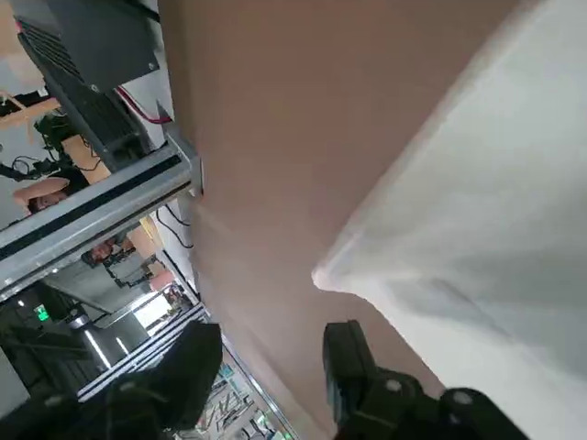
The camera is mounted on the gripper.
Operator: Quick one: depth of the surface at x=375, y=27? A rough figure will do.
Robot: 0.10 m
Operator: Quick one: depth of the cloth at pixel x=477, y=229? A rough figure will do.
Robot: 0.12 m
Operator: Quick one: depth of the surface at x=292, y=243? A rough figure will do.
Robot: 0.25 m
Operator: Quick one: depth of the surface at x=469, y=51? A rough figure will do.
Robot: 0.09 m
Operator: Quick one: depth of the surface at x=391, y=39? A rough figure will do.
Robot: 0.10 m
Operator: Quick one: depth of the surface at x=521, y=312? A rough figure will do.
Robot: 0.12 m
